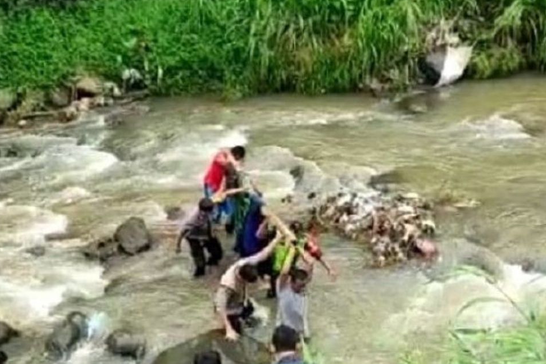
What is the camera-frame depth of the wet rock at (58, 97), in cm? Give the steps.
Edge pixels: (47, 96), (71, 96)
Actual size across the line of sight ≈ 30.6 cm
Apparent size = 71 - 47 = 24 px
Focal length ≈ 1250 px
Distance = focal length * actual size / apparent size = 1250 * 30.6 / 24 = 1593.8 cm
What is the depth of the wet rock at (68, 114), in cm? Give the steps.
Edge pixels: (58, 118), (78, 109)
Actual size across the line of sight ≈ 27.9 cm
Apparent size = sqrt((78 - 58)^2 + (118 - 109)^2) = 22 px
Distance = focal length * actual size / apparent size = 1250 * 27.9 / 22 = 1585.2 cm
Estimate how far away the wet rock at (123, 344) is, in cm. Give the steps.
Edge pixels: (105, 339), (146, 349)
Actual size across the line of sight ≈ 29.9 cm
Apparent size = sqrt((146 - 105)^2 + (349 - 339)^2) = 42 px
Distance = focal length * actual size / apparent size = 1250 * 29.9 / 42 = 889.9 cm
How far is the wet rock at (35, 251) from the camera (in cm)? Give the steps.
Edge pixels: (24, 250), (46, 250)
Actual size across the line of sight ≈ 18.7 cm
Apparent size = 46 - 24 = 22 px
Distance = focal length * actual size / apparent size = 1250 * 18.7 / 22 = 1062.5 cm
